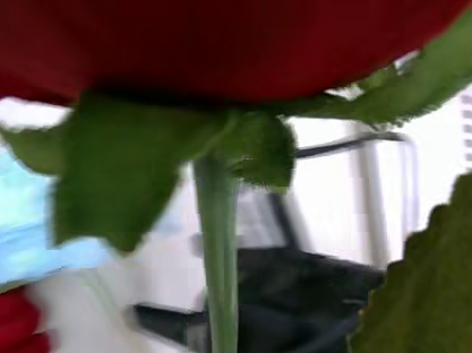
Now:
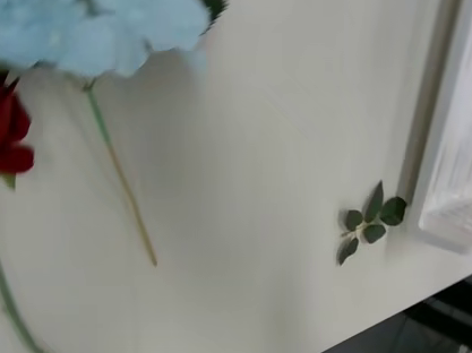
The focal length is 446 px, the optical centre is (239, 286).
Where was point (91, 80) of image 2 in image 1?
hidden
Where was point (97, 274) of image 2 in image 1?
out of view
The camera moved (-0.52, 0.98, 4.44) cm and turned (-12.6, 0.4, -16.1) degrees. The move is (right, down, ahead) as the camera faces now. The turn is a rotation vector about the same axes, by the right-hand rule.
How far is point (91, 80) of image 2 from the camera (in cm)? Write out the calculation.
In image 1: hidden, so can't triangulate
Estimated depth ≈ 32.6 cm
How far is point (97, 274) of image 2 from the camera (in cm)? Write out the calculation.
In image 1: out of view, so can't triangulate
Estimated depth ≈ 40.4 cm
